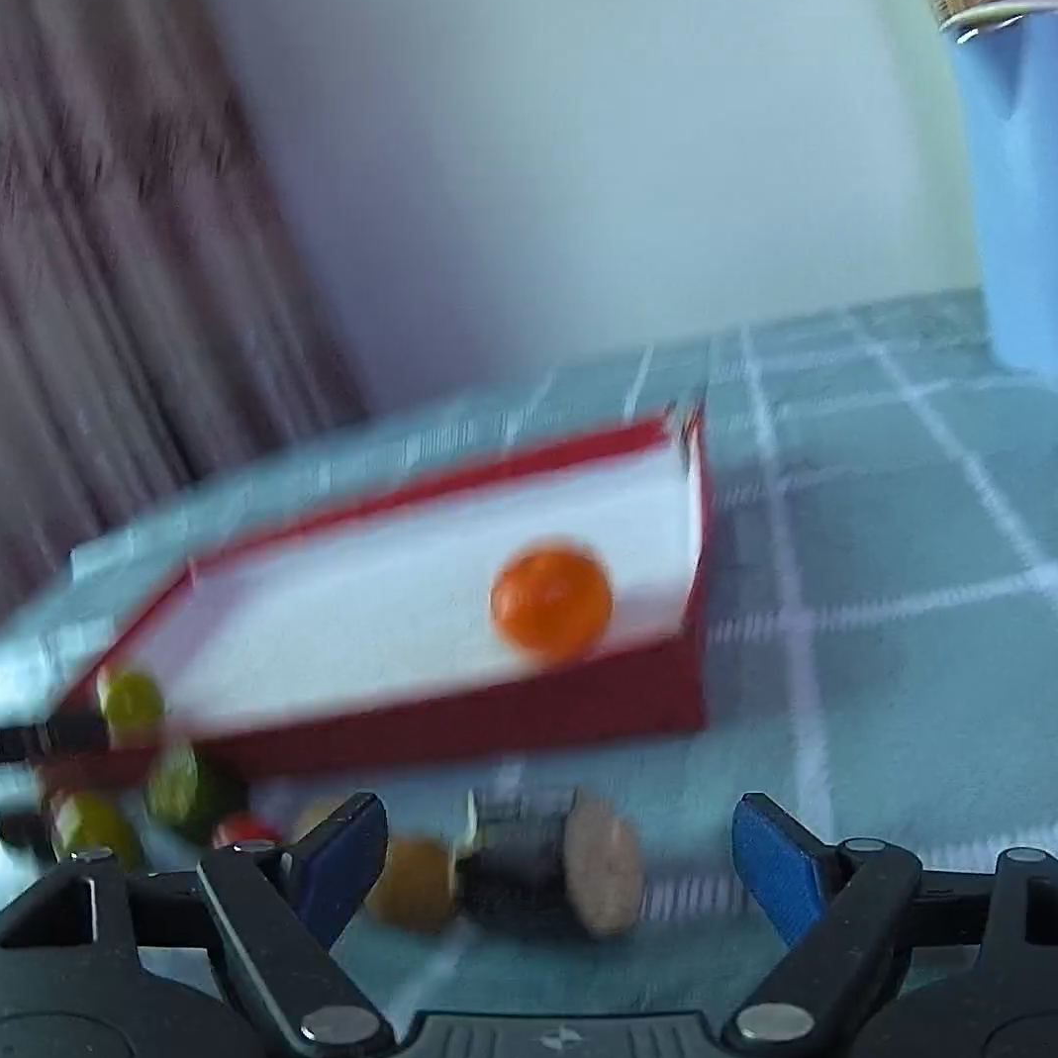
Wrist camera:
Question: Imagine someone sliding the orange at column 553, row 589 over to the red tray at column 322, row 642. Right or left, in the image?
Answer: left

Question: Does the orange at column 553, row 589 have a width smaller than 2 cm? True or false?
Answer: False

